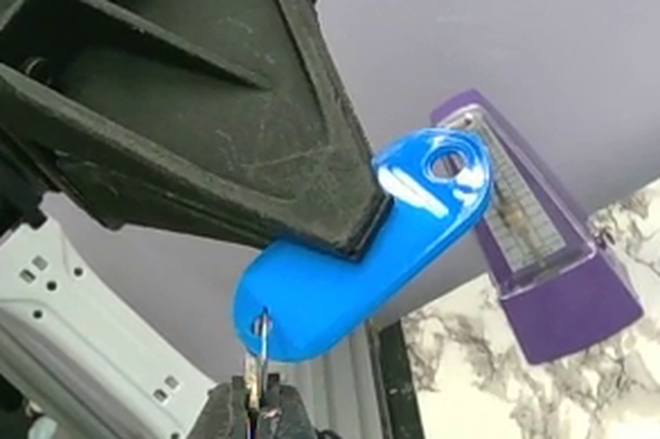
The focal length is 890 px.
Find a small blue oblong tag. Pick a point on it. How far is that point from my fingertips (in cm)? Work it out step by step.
Where the fingertips would meet: pixel (260, 403), depth ≈ 14.9 cm
Small blue oblong tag: pixel (318, 293), depth ≈ 14.1 cm
Ahead = object depth - fingertip depth = 14.1 - 14.9 = -0.8 cm
Right of the fingertips ≈ 1.0 cm
Down from the fingertips ≈ -1.8 cm
Straight-line distance = √(ahead² + right² + down²) = √((-0.8)² + 1.0² + (-1.8)²) = 2.2 cm
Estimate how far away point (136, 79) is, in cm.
16.4
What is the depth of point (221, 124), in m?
0.153
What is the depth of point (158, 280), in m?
0.842
